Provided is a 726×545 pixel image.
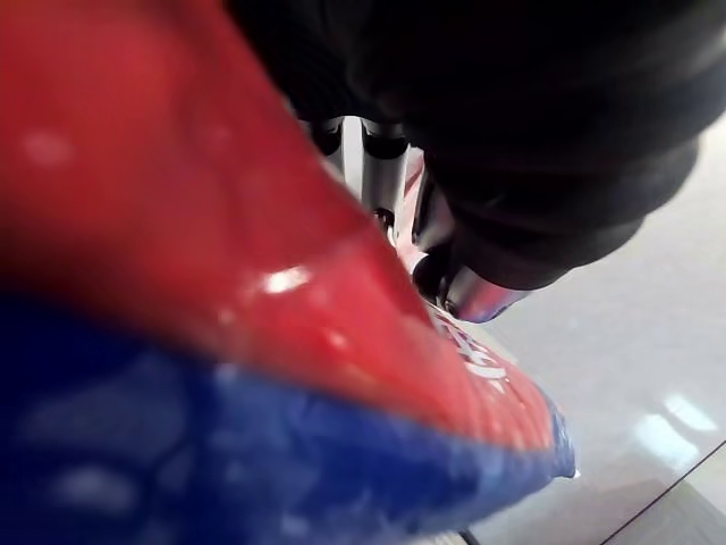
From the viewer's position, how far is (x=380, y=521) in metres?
0.096

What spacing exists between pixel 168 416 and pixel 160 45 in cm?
8.3

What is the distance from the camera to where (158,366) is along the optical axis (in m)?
0.073

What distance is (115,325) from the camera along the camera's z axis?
0.071 meters

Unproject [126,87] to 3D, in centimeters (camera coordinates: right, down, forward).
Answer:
(-5.3, -4.2, 7.4)

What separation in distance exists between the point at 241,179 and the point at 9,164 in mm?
44

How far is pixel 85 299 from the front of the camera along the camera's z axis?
6.8 cm

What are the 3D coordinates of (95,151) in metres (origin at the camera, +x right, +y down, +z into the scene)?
(-0.056, -0.027, 0.070)

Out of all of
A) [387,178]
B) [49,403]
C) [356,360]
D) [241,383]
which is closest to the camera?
[49,403]

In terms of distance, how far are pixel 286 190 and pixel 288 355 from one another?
1.91 inches

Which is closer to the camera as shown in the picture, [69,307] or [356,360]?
[69,307]

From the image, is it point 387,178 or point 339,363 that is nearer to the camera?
point 339,363

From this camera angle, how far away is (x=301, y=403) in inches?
3.59

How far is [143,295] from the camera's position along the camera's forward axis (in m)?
0.074

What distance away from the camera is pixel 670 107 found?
0.050 meters

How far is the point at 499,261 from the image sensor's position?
83mm

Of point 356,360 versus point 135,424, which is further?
point 356,360

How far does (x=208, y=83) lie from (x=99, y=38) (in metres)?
0.022

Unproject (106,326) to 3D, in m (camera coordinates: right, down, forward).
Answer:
(-0.054, 0.009, 0.070)

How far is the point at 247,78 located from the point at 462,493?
137mm

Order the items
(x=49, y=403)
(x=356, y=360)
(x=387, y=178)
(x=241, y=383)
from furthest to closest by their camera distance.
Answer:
(x=387, y=178)
(x=356, y=360)
(x=241, y=383)
(x=49, y=403)

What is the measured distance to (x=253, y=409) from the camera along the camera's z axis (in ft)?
0.273

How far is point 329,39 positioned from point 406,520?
0.399 ft
